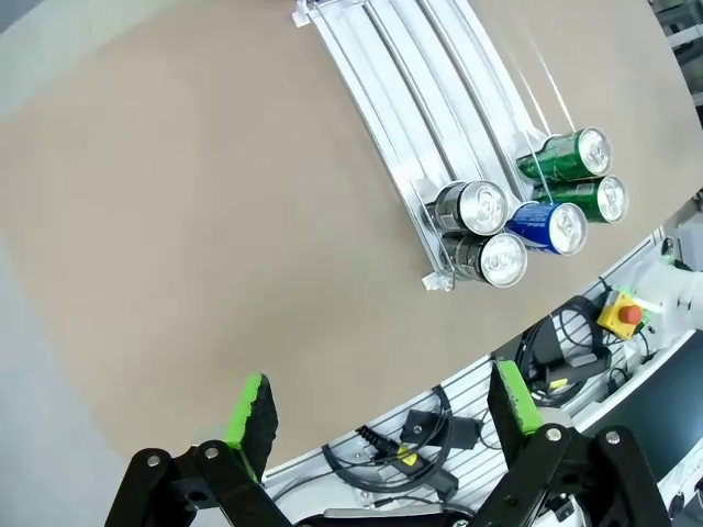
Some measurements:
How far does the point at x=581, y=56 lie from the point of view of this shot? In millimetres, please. 484 mm, roughly.
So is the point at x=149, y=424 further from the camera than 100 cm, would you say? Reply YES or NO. NO.
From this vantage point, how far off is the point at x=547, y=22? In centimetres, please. I'd say 46.7 cm.
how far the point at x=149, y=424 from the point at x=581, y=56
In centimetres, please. 82.9 cm
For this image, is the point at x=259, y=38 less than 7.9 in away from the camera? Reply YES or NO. NO.
